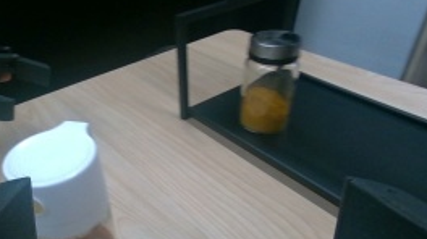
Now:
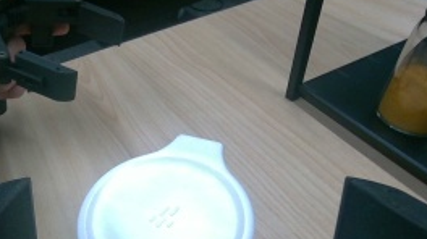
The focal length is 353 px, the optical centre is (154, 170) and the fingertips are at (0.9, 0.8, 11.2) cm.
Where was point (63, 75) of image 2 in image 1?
[5, 102]
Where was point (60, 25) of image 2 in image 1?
[3, 74]
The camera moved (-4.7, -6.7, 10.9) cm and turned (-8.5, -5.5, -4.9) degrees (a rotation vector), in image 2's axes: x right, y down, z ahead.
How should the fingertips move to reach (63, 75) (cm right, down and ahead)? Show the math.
In image 1: (5, 102)
Lens distortion: small
Corrected for the turn = (5, 102) rotated by (8.5, 5.5, 4.9) degrees = (47, 38)
Disparity in y = 38 − 75 = -37 px
Pixels from centre = 38 − 170 = -132 px
Depth = (focal length × move down − pixels from centre × move ahead) ÷ disparity = (353 × (-6.7) − (-132) × 10.9) ÷ (-37) = (-2365.1 − (-1438.8)) ÷ (-37) = -926.3 ÷ (-37) = 25.0 cm
Right of the camera ≈ -6.4 cm
Down from the camera ≈ -6.9 cm
From the fingertips = (right, down, depth) − fingertips = (-6.4, -6.9, 25.0) − (0.9, 0.8, 11.2) = (-7.3, -7.7, 13.8) cm
Between the fingers? no
